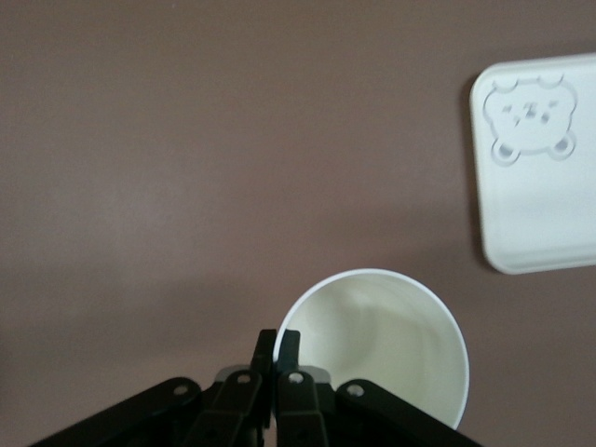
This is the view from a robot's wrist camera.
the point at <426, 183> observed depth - 39.0cm.
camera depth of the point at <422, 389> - 17.1cm.
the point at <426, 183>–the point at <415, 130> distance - 5.8cm.
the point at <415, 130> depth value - 38.8cm.
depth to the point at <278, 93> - 38.2cm.
